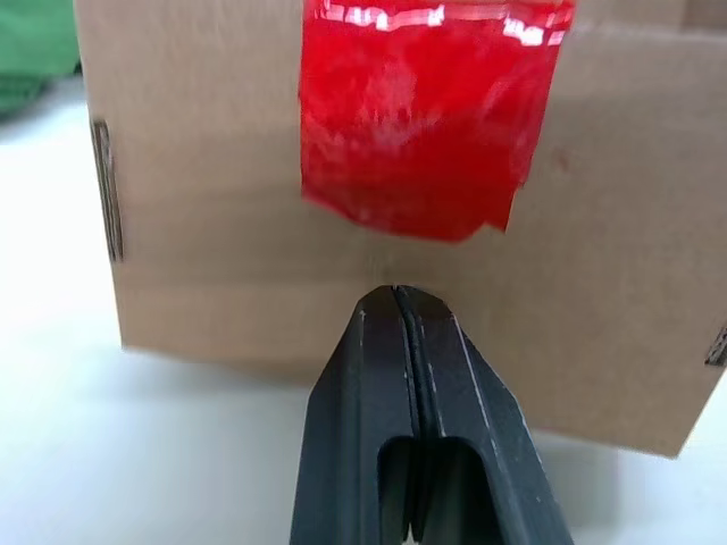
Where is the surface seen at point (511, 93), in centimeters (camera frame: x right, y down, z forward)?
(2.7, -3.2, 7.9)

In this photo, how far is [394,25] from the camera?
0.08m

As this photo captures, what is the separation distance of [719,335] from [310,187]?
0.09 metres

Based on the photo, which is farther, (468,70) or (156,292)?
(156,292)

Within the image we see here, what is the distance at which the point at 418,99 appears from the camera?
0.268ft

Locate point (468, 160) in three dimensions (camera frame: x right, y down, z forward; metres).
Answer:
(0.021, -0.021, 0.085)

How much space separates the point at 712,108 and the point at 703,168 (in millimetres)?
10

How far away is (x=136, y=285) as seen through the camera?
0.371 feet

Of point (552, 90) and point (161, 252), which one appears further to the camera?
point (161, 252)

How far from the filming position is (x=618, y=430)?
10.1 centimetres

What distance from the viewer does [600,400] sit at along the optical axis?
0.10 metres

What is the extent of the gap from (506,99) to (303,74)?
0.04 meters

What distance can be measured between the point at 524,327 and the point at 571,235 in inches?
0.88

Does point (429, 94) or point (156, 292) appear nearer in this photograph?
point (429, 94)

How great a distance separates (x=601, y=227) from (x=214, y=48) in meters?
0.09

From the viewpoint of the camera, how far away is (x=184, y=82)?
9.6 centimetres

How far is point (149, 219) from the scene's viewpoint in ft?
0.35

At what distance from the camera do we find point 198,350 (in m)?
0.12

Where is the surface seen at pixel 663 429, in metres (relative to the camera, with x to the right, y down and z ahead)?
(0.069, 0.036, 0.099)

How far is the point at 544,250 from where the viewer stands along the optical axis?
0.09 metres

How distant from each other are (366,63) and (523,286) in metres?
0.06
